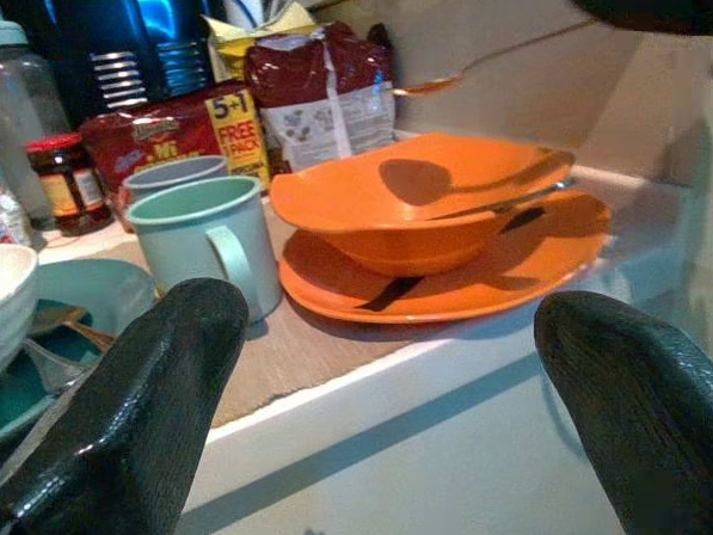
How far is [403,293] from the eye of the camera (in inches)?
11.65

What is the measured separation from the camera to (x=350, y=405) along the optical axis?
0.246 m

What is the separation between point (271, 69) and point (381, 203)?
24.0cm

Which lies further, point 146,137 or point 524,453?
point 146,137

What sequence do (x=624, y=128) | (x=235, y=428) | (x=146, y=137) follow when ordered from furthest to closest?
(x=146, y=137) → (x=624, y=128) → (x=235, y=428)

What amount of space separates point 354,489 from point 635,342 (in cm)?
25.7

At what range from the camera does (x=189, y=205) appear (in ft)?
1.057

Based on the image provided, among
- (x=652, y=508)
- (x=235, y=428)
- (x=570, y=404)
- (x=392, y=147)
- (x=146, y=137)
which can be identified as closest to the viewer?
(x=652, y=508)

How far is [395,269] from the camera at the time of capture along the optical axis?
0.970ft

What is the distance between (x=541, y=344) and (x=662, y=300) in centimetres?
29.3

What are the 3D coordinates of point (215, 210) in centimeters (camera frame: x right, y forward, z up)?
(-7.7, 26.3, 3.1)

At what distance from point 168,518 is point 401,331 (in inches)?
8.11

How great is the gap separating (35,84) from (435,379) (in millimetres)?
549

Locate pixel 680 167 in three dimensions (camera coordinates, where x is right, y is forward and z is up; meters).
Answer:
(0.205, 0.306, 0.063)

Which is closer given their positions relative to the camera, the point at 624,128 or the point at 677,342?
the point at 677,342

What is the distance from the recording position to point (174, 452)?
0.071 metres

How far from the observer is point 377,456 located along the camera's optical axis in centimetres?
29.1

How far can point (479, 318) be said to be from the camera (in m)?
0.265

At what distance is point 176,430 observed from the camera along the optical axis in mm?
71

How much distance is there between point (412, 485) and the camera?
1.040 feet

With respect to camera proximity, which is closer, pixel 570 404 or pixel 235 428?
pixel 570 404

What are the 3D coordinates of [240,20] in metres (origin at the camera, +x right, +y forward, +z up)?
(-0.168, 0.694, 0.358)

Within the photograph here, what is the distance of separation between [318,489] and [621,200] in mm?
278
